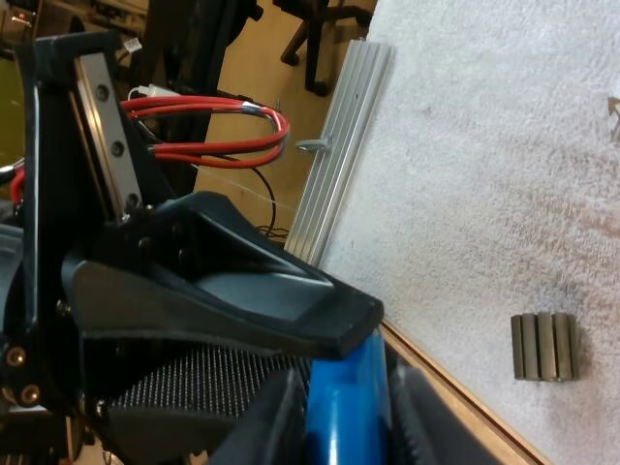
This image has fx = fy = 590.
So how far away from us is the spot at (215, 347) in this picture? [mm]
181 mm
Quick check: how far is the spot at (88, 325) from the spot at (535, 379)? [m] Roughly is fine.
0.30 m
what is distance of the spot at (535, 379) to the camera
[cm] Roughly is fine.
38 cm
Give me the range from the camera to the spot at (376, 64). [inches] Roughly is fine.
25 in
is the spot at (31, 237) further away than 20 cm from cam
No
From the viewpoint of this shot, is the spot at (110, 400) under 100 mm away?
No
